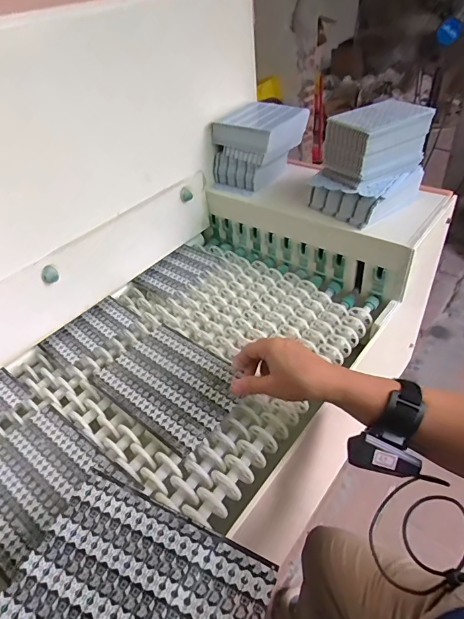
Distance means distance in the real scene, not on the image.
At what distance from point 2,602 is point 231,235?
66.0cm

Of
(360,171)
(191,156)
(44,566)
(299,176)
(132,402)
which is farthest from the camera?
(299,176)

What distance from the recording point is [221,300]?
70.2 centimetres

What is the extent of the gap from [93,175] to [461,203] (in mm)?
2402

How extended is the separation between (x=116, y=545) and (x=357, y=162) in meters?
0.559

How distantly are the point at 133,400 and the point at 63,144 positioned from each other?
0.437 meters

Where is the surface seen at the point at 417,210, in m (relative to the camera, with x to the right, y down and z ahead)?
(0.328, -0.175, 0.720)

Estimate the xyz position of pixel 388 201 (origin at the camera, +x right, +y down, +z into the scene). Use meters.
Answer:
(0.265, -0.183, 0.691)

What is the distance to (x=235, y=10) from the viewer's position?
0.697 meters

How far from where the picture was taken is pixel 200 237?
87.0 cm

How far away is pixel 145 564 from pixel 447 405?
1.064 feet

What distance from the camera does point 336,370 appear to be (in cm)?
43.9

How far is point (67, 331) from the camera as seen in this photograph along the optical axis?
65.7cm

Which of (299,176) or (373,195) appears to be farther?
(299,176)

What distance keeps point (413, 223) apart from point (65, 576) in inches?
28.16

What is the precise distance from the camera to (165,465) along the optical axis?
480 millimetres

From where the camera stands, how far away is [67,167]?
686 mm

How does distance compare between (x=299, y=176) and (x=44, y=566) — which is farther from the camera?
(x=299, y=176)

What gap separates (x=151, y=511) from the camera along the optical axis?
37.3cm

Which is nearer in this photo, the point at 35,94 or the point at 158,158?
the point at 35,94

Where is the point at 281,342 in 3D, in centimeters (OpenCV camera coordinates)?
(5.6, 3.7, 46.0)

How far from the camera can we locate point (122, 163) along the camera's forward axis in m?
0.721

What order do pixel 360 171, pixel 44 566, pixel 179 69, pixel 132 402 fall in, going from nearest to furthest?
1. pixel 44 566
2. pixel 132 402
3. pixel 360 171
4. pixel 179 69
